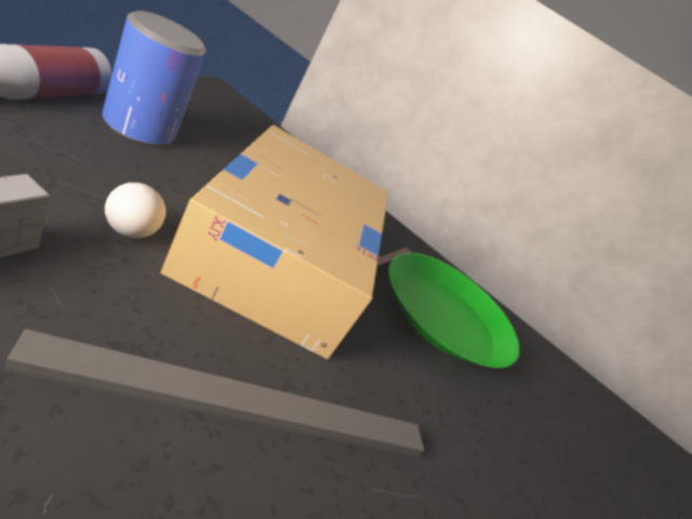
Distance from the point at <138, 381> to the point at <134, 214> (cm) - 13.4 centimetres
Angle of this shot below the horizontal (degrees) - 29°
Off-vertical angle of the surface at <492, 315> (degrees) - 47°
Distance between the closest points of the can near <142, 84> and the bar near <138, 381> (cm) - 27.1 centimetres
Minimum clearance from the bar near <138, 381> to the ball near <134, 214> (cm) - 10.7 centimetres
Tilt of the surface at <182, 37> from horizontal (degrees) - 0°
